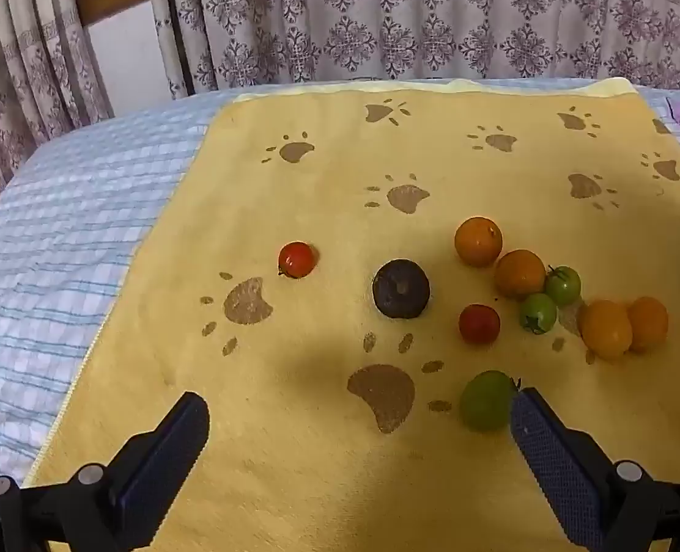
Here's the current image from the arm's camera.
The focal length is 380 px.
- range to the spot at [426, 549]: 15.1 cm.
- the spot at [574, 377] z distance from camera: 20.3 cm.
- depth reading for the spot at [553, 198]: 31.5 cm.
- the spot at [553, 198]–the spot at [497, 286] distance: 13.3 cm.
